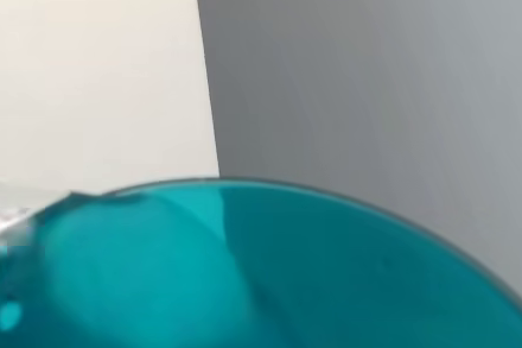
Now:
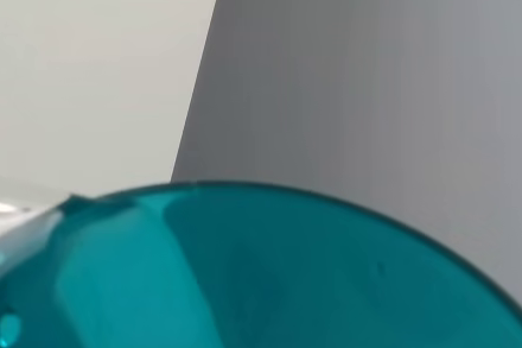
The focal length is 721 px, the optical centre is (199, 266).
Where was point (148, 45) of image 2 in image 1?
[141, 22]
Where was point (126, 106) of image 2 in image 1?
[142, 89]
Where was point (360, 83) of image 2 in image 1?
out of view
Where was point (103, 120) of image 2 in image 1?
[126, 111]
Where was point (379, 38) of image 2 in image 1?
out of view
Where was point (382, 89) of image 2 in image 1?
out of view
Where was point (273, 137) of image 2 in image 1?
[317, 58]
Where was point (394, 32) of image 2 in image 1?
out of view
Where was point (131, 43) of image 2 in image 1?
[122, 27]
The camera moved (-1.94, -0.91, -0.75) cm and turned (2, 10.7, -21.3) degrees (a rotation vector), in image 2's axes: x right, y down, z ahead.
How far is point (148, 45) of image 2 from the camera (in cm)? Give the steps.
In image 1: (141, 22)
Lens distortion: small
With the camera's turn undone = (141, 22) rotated by (-2, -10.7, 21.3) degrees = (97, 15)
Shift in x = 97 - 148 = -51 px
Pixels from centre = 97 - 199 = -102 px
Depth = (focal length * move right - pixels from centre * move ahead) / shift = (721 * (-1.94) - (-102) * (-0.75)) / (-51) = (-1398.74 - 76.5) / (-51) = -1475.24 / (-51) = 28.9 cm
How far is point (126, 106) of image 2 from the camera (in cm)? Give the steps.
In image 1: (142, 89)
Lens distortion: small
With the camera's turn undone = (142, 89) rotated by (-2, -10.7, 21.3) degrees = (73, 77)
Shift in x = 73 - 126 = -53 px
Pixels from centre = 73 - 199 = -126 px
Depth = (focal length * move right - pixels from centre * move ahead) / shift = (721 * (-1.94) - (-126) * (-0.75)) / (-53) = (-1398.74 - 94.5) / (-53) = -1493.24 / (-53) = 28.2 cm
